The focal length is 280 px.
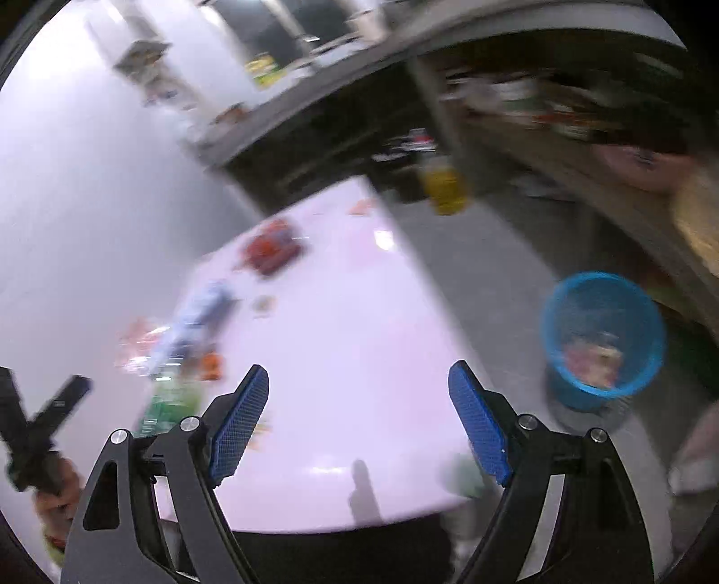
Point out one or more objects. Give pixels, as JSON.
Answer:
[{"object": "bright blue mesh plastic bin", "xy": [602, 333]}]

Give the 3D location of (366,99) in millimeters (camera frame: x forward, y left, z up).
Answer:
(1160, -50, 1025)

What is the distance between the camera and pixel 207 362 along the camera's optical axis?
1.115 ft

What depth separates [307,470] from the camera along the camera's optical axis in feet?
0.619

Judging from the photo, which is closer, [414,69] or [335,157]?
[414,69]

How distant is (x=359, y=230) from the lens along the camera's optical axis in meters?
0.390

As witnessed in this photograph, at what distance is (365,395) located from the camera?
21.3 cm

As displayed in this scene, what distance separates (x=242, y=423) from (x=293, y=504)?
15.3cm

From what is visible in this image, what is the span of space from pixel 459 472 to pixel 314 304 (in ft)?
0.802

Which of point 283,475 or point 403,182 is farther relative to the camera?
point 403,182

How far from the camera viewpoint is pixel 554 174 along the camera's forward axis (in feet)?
1.522

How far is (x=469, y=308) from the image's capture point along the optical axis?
0.768m

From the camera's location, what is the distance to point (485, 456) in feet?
0.228

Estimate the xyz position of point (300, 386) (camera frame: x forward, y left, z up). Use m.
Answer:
(0.253, 0.054, -0.085)

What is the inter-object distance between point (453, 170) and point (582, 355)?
85.3 centimetres

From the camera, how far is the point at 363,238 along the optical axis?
1.224 ft

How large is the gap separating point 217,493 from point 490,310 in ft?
2.488

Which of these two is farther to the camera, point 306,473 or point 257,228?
point 257,228
